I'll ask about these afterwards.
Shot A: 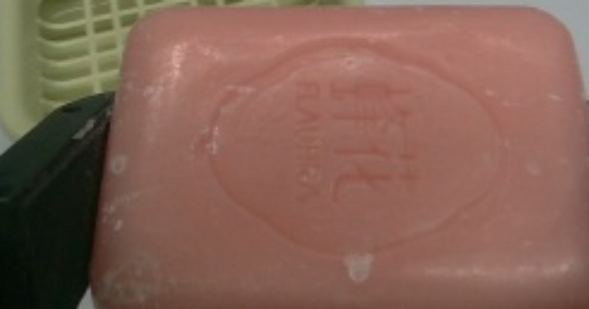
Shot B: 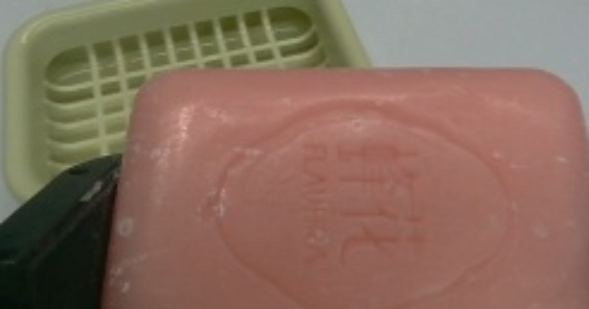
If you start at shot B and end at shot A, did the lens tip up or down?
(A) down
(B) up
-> A
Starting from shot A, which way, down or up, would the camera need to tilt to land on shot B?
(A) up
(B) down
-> A
